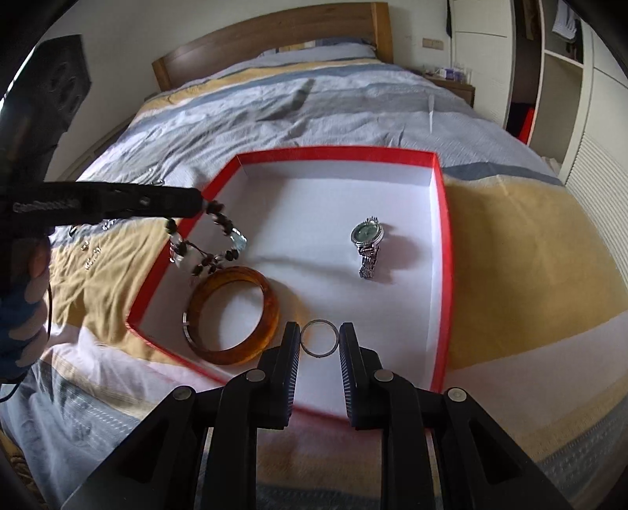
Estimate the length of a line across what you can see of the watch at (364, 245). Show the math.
Physical size ≈ 1.8 cm
Edges: (353, 243), (378, 249)
Apparent size = √((378 − 353)² + (249 − 243)²) = 26 px
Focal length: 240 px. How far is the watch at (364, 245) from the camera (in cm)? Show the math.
Distance = focal length × physical size ÷ apparent size = 240 × 1.8 ÷ 26 = 16.6 cm
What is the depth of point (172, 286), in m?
0.174
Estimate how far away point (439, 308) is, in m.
0.129
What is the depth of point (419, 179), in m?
0.201
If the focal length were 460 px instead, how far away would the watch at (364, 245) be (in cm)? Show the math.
Distance = focal length × physical size ÷ apparent size = 460 × 1.8 ÷ 26 = 31.8 cm
